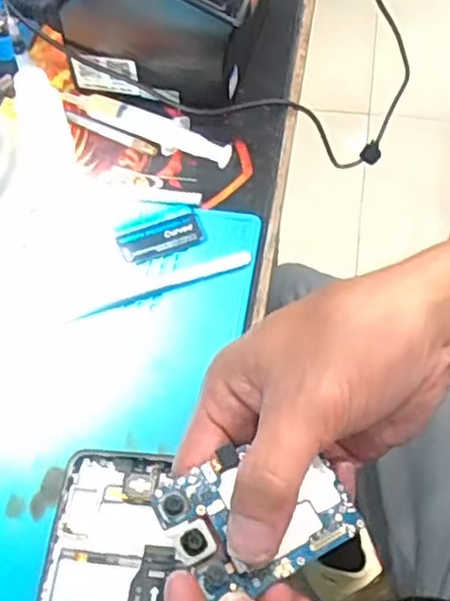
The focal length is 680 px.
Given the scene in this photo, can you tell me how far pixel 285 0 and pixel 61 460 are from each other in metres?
0.421

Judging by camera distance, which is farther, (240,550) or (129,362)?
(129,362)

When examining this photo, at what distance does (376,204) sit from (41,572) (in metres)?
1.329

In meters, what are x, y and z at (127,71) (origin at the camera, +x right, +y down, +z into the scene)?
(-0.071, -0.166, 0.488)

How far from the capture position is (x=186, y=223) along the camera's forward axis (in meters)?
0.446

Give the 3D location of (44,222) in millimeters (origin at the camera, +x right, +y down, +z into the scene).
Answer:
(-121, -52, 451)

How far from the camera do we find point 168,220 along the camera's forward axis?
44.9 centimetres

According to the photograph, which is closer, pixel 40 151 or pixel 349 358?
pixel 349 358

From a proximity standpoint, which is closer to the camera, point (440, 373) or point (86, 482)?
point (440, 373)

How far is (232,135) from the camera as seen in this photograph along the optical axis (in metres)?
0.493

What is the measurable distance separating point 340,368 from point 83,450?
0.181 metres

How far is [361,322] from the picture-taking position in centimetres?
23.8

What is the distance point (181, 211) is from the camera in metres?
0.453

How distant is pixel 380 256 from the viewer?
5.238ft

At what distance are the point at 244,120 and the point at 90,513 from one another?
0.297 metres

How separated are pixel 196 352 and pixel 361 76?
1242 millimetres

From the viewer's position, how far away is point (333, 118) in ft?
5.058

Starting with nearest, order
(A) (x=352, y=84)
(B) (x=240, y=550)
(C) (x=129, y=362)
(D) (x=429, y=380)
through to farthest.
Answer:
1. (B) (x=240, y=550)
2. (D) (x=429, y=380)
3. (C) (x=129, y=362)
4. (A) (x=352, y=84)

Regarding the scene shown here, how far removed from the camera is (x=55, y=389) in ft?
1.267

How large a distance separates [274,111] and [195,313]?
0.592 feet

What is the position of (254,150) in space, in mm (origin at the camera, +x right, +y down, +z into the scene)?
(21, -108, 487)

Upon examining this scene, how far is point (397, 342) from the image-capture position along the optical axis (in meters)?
0.236

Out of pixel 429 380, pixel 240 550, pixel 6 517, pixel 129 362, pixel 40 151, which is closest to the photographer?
pixel 240 550
